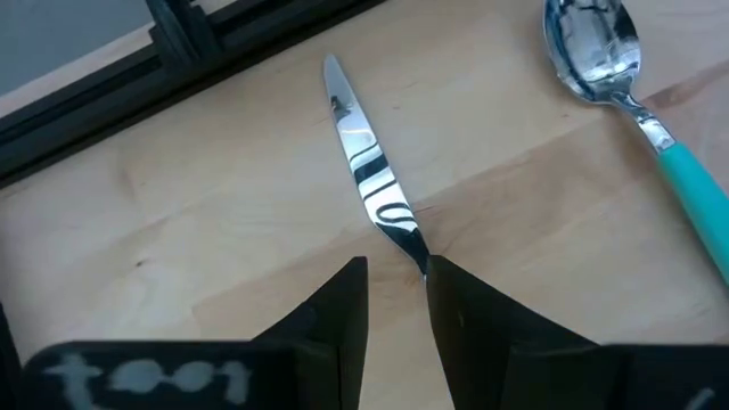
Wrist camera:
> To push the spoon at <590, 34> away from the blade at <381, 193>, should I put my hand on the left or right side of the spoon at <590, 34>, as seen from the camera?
left
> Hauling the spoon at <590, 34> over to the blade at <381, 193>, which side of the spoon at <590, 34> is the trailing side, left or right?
right
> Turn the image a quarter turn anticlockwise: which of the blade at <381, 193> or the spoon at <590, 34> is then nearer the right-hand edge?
the blade
